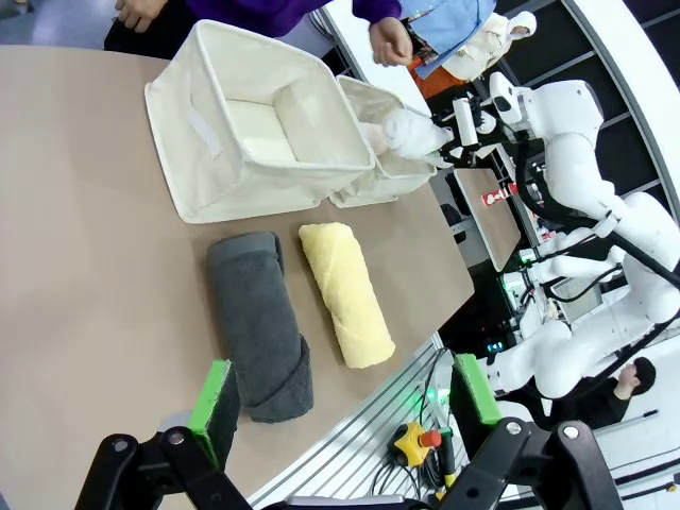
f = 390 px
The rolled pale yellow towel at (345, 291) width? A rough figure will do. Answer in a sentence.
Answer: The breadth of the rolled pale yellow towel at (345, 291) is about 75 mm.
closer one? the rolled dark grey towel at (260, 328) / the rolled pale yellow towel at (345, 291)
Answer in a sentence.
Answer: Of the rolled pale yellow towel at (345, 291) and the rolled dark grey towel at (260, 328), the one nearer the lens is the rolled dark grey towel.
The length of the rolled pale yellow towel at (345, 291) is what? A rough figure will do. Answer in a sentence.
Answer: Measured along its longest side, the rolled pale yellow towel at (345, 291) is about 216 mm.
